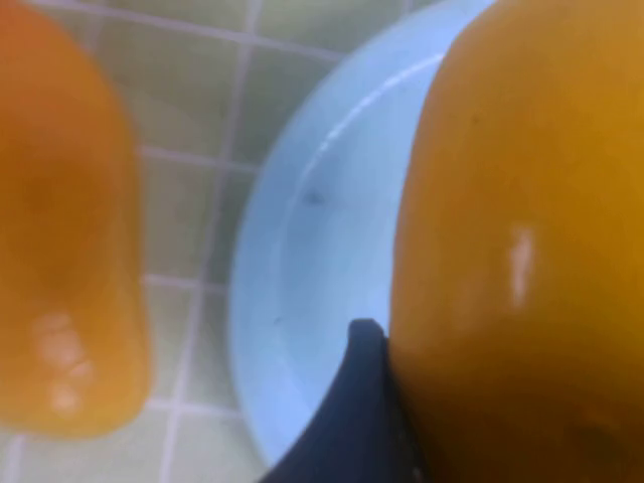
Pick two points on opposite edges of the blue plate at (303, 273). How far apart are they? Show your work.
True size ~ 13.7 cm
Edges: (257, 448), (396, 23)
Size in pixels = sqrt((396 - 257)**2 + (448 - 23)**2) = 447 px
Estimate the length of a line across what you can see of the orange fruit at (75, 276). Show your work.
True size ~ 9.4 cm
Edges: (75, 44), (75, 437)
Size in pixels = 437 - 44 = 393 px
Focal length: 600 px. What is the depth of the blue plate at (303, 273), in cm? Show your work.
Depth = focal length * true size / size in pixels = 600 * 13.7 / 447 = 18.4 cm
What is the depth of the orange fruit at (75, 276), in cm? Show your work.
Depth = focal length * true size / size in pixels = 600 * 9.4 / 393 = 14.4 cm
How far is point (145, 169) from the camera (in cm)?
19.4
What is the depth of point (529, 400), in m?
0.076
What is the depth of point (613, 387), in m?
0.070
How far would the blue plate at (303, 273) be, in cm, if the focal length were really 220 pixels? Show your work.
Depth = focal length * true size / size in pixels = 220 * 13.7 / 447 = 6.7 cm
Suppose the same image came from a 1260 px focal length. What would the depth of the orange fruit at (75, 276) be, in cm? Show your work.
Depth = focal length * true size / size in pixels = 1260 * 9.4 / 393 = 30.1 cm
